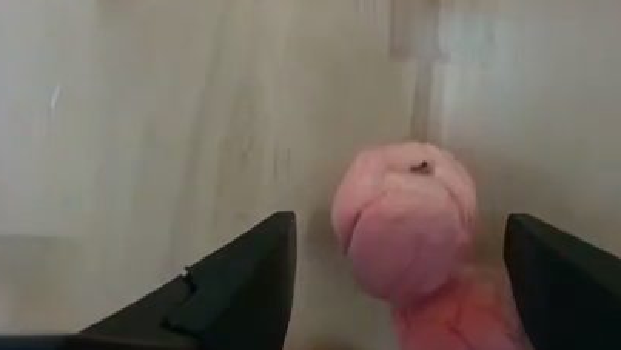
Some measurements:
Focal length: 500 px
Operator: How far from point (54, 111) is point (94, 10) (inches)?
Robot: 1.0 inches
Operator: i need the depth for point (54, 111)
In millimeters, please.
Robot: Roughly 118 millimeters from the viewpoint.
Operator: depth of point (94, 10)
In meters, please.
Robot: The camera is 0.114 meters from point (94, 10).
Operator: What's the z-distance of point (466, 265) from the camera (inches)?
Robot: It's about 4.0 inches away.
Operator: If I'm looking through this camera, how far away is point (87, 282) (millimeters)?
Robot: Roughly 125 millimeters.
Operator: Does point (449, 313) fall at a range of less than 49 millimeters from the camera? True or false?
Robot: false
